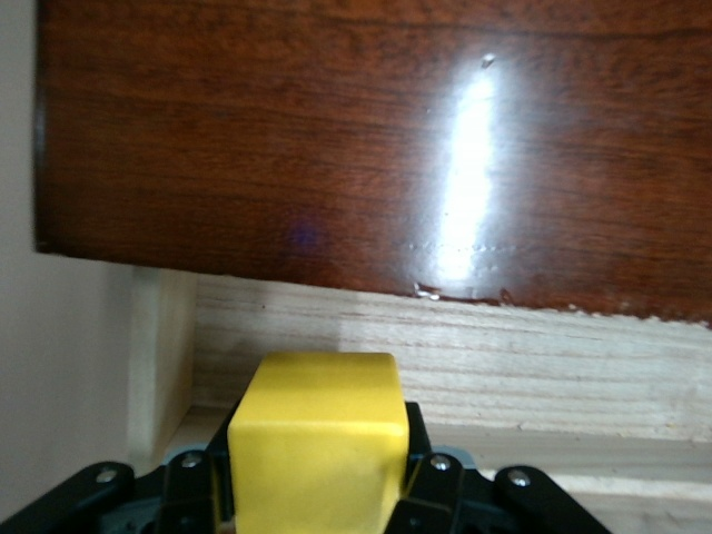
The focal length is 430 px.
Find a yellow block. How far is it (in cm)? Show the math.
Pixel: (317, 433)
Edge pixels: (229, 443), (407, 443)
Span in the image = 407 - 229 = 178 px
Physical span ≈ 4.9 cm
Distance = focal length · physical span / span in the image = 430 · 4.9 / 178 = 11.8 cm
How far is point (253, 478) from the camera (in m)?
0.119
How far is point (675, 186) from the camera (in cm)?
12.7
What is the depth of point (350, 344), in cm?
21.4
